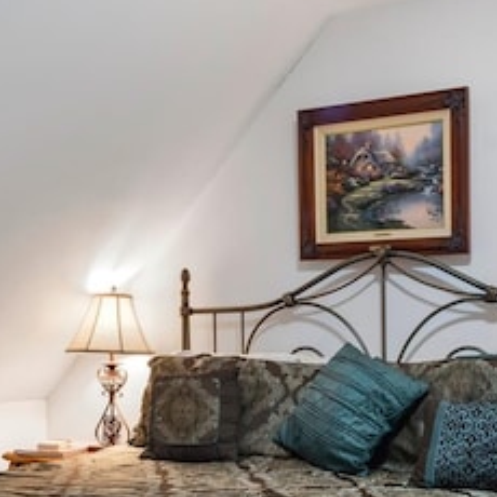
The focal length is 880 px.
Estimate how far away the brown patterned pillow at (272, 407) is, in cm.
311.7
